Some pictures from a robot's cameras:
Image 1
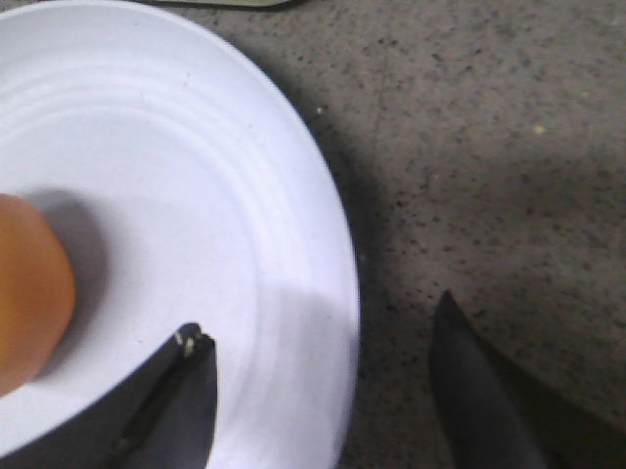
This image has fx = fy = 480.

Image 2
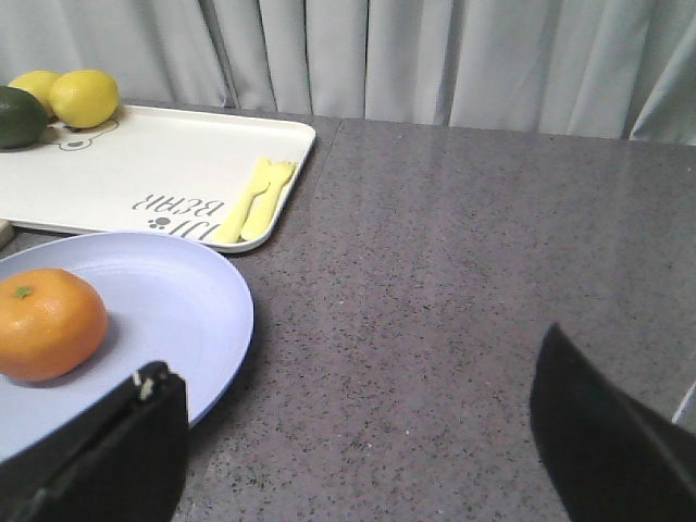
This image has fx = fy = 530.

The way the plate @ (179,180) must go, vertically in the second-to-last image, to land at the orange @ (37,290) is down.
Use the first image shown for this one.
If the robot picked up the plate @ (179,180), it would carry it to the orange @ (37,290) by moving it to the left in the frame.
